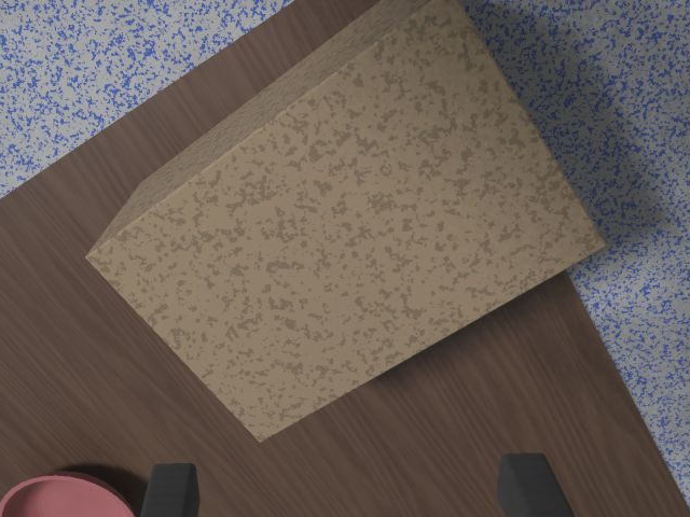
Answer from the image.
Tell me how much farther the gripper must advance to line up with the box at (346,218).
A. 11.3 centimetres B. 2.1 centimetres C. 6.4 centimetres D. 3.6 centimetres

A

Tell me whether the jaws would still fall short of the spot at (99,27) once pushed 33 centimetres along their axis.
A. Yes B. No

B

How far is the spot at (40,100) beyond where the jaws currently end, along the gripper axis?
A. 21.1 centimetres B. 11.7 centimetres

A

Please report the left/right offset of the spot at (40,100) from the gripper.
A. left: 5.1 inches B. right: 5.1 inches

A

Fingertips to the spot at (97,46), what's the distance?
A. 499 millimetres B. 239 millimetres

B

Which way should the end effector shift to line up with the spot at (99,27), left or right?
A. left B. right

A

